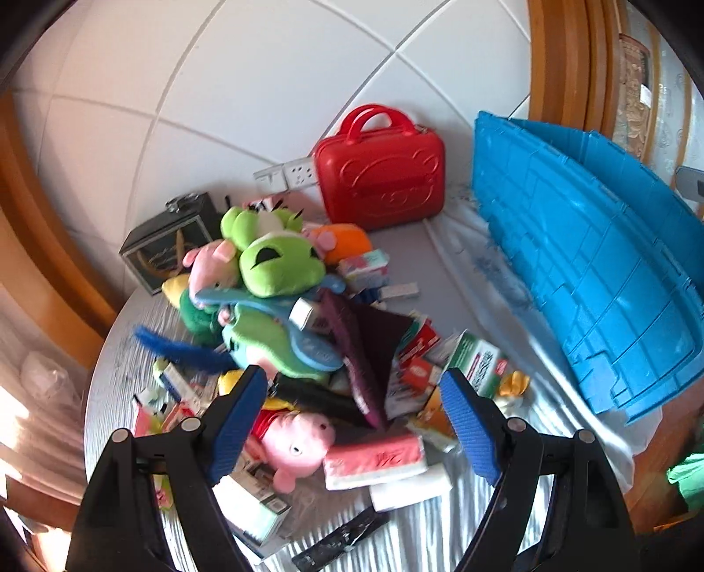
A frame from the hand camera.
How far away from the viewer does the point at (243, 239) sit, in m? Around 0.391 m
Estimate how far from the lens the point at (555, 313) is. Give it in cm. Around 34.9 cm
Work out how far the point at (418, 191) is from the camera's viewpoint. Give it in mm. Around 558 mm
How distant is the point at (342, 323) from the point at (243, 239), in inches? Around 8.2 in
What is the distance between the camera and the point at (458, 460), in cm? Around 30.5 cm
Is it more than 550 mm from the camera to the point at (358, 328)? No
